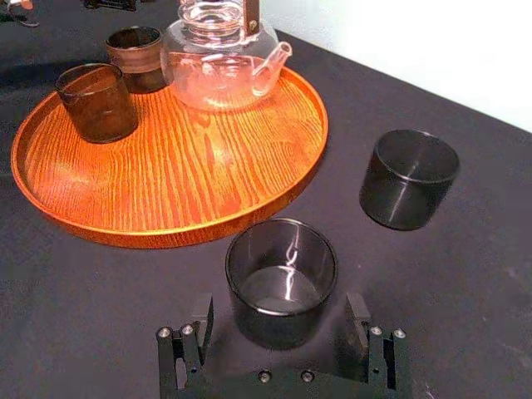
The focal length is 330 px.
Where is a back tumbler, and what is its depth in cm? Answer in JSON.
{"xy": [139, 58], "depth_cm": 38.8}
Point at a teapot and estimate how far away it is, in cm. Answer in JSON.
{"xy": [218, 62], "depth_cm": 34.4}
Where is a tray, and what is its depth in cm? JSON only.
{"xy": [167, 235], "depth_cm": 25.2}
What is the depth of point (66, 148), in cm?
34.8
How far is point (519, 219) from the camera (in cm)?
28.5
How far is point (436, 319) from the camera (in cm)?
22.6
